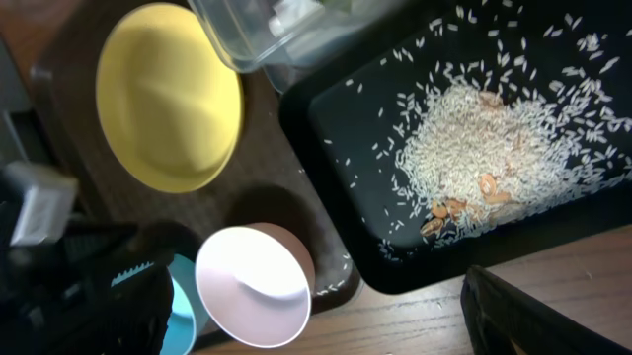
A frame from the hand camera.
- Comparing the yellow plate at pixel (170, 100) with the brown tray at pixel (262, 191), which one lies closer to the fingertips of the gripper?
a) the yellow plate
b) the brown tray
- b
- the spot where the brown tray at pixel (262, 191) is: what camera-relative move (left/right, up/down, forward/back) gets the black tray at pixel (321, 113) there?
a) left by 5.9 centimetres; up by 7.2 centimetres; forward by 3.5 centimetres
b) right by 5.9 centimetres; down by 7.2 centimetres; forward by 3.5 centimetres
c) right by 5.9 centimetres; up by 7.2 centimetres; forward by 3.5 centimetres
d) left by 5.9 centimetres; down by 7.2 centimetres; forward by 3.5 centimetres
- d
